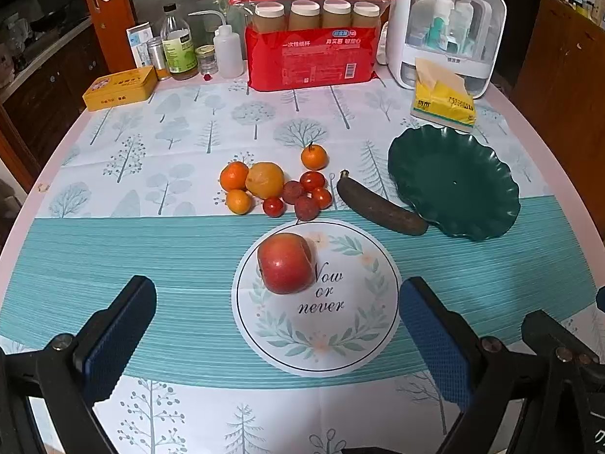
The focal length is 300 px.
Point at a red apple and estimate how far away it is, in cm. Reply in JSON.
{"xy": [284, 257], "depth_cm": 30.0}
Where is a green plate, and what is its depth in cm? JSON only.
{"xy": [452, 178], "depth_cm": 42.5}
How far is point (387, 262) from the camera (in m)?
0.351
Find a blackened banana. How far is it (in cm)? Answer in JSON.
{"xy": [368, 205], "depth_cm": 37.9}
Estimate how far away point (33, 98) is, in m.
1.094
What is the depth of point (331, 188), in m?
0.433
